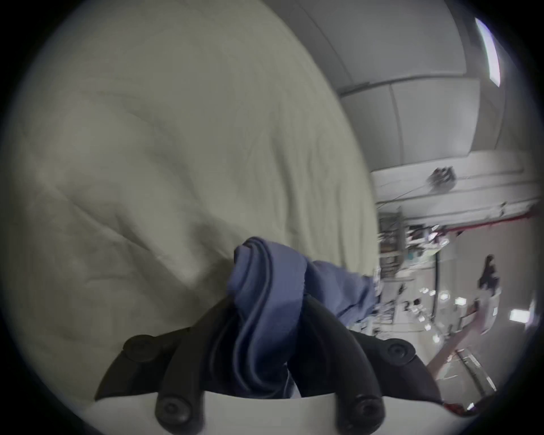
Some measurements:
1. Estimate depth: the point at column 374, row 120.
1.14 metres
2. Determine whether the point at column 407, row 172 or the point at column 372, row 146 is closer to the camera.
the point at column 372, row 146
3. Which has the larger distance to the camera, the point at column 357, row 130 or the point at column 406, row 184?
the point at column 406, row 184
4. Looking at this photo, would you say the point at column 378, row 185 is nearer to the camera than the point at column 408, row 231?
no
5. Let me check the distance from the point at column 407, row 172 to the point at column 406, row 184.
0.18 metres
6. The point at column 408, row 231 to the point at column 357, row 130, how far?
1.50 metres
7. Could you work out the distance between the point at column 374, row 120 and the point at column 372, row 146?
0.36 metres
